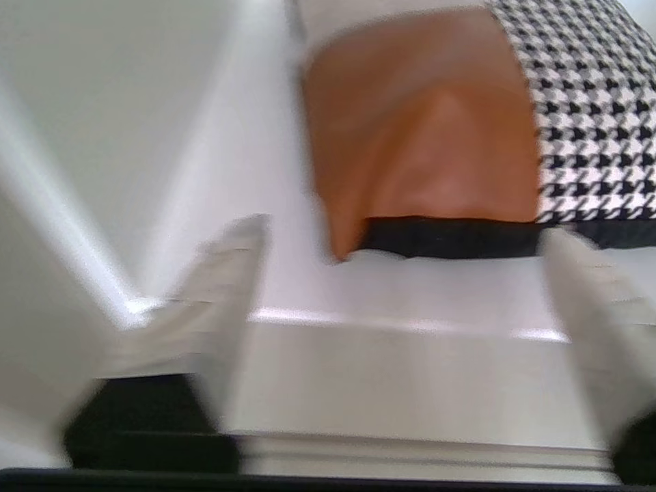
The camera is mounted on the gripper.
Of point (426, 38) and point (383, 441), the lower depth value goes to point (426, 38).
In camera coordinates, point (527, 467) has a depth of 70 cm.
The camera is separated from the cushion at pixel (440, 123) by 31 cm.
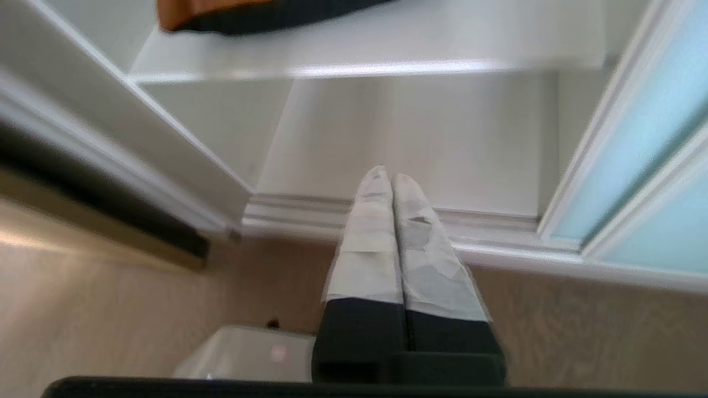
Of the sliding door at pixel (636, 137) and point (286, 88), the lower depth value goes to the sliding door at pixel (636, 137).
In camera coordinates, point (95, 188) has a depth of 75 cm.
The camera is separated from point (511, 131) by 84 cm.
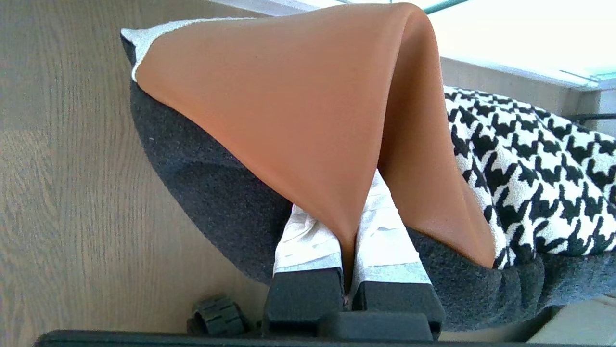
Of point (55, 286) and point (156, 284), the lower depth value goes to point (55, 286).
In camera coordinates, point (64, 296) has a depth of 45 cm.
The camera is separated from point (69, 215) by 44 cm.
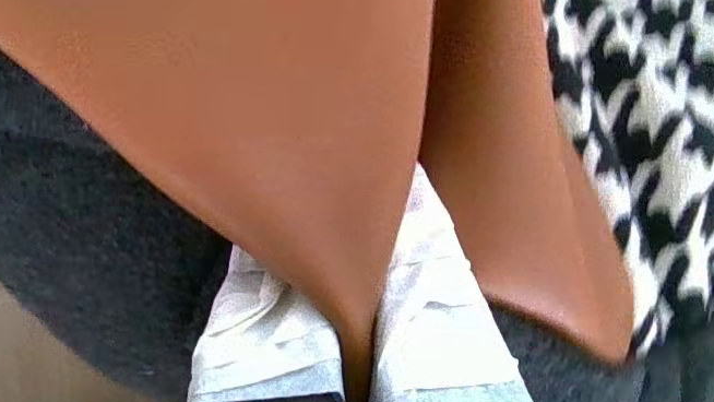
In camera coordinates, the tan leather at pixel (178, 6) has a depth of 12 cm.
The camera is separated from point (379, 77) by 12 cm.
